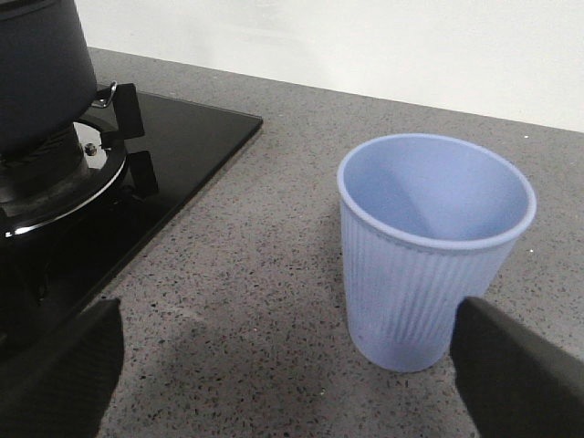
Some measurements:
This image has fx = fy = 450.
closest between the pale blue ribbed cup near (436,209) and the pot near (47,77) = pale blue ribbed cup
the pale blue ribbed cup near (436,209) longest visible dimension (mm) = 112
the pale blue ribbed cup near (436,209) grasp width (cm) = 7.3
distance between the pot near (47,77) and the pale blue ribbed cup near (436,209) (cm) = 25.2
